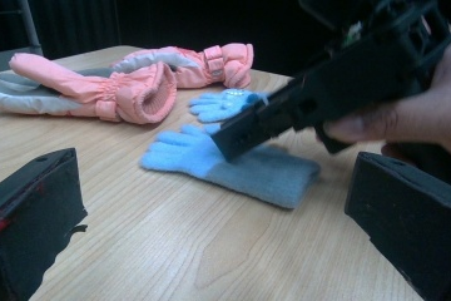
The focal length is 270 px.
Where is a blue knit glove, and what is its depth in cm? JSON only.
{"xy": [268, 174], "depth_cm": 19.1}
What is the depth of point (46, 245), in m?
0.074
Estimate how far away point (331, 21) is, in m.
0.156
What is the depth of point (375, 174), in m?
0.072
